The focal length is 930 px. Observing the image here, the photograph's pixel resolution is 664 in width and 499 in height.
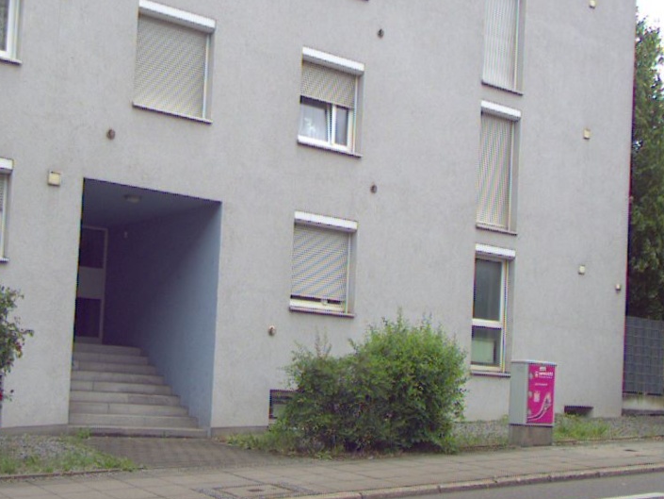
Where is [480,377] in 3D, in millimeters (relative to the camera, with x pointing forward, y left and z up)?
(18908, -2845, -2434)

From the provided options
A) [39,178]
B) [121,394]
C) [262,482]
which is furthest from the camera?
[121,394]

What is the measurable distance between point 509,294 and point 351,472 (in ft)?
30.3

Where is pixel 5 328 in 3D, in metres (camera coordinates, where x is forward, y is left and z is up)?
(10.32, 3.79, -0.86)

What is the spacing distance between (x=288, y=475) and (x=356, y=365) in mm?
2719

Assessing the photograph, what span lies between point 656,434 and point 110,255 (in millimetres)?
10168

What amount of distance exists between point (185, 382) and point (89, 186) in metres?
3.47

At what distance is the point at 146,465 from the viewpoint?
10.5 metres

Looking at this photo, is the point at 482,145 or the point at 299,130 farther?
the point at 482,145

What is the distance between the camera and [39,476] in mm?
9528

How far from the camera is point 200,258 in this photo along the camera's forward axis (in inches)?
597

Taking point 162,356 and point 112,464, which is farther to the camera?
point 162,356

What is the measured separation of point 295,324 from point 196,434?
2838mm

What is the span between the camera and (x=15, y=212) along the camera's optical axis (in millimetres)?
12666

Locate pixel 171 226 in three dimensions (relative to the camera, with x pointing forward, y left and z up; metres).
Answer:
(15.99, 2.79, 0.39)

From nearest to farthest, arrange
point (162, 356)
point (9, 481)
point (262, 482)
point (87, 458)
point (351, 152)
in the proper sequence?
point (9, 481) < point (262, 482) < point (87, 458) < point (162, 356) < point (351, 152)

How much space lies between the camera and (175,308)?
51.2 feet

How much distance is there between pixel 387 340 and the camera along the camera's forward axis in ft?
43.2

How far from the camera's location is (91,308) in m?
18.2

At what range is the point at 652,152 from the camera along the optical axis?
23.3 m

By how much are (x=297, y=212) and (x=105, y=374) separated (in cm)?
422

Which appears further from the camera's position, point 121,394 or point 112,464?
point 121,394

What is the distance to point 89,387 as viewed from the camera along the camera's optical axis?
1425 cm
